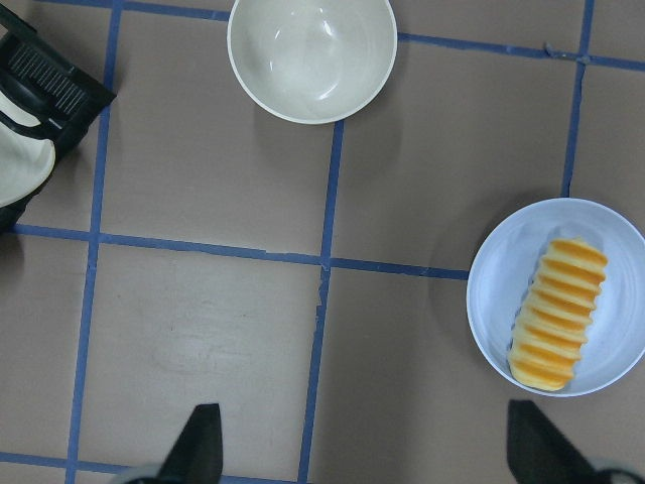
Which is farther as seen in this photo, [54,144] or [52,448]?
[52,448]

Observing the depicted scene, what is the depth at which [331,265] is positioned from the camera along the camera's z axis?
48.7 cm

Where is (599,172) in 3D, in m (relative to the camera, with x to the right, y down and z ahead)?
(0.288, -0.075, 0.491)

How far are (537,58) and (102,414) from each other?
0.586 meters

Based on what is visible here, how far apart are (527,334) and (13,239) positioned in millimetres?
529

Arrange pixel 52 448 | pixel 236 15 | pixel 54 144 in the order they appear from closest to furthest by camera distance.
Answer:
pixel 236 15, pixel 54 144, pixel 52 448

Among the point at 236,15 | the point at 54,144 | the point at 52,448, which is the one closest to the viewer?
the point at 236,15

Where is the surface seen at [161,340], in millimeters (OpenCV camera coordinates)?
(-170, 100, 486)

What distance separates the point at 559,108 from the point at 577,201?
0.101m

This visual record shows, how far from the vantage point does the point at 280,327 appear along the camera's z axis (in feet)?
1.600

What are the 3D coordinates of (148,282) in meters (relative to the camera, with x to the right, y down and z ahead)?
(-0.183, 0.040, 0.484)

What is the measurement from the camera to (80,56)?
47.7 centimetres

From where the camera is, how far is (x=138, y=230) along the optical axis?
1.582 ft

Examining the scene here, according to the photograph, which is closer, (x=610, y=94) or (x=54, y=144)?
(x=54, y=144)

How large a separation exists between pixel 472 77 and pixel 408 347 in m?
0.289

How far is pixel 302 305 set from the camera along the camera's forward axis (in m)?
0.487

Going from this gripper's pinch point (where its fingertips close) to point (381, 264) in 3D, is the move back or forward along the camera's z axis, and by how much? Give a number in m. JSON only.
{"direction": "forward", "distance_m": 0.328}

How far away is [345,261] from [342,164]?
101mm

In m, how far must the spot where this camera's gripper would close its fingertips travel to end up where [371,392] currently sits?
0.347

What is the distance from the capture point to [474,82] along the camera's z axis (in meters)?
0.485

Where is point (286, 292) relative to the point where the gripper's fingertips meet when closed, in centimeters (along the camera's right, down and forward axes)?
(-5.3, -0.6, 32.7)

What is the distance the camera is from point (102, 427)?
1.596ft

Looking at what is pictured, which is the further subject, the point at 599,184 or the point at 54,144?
the point at 599,184

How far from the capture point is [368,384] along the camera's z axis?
1.611ft

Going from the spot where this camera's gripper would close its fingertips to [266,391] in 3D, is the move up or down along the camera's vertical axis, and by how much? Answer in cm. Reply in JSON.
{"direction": "down", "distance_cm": 9.7}

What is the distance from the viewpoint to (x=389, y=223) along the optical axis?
0.487 metres

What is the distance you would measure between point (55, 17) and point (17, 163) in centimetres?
15.8
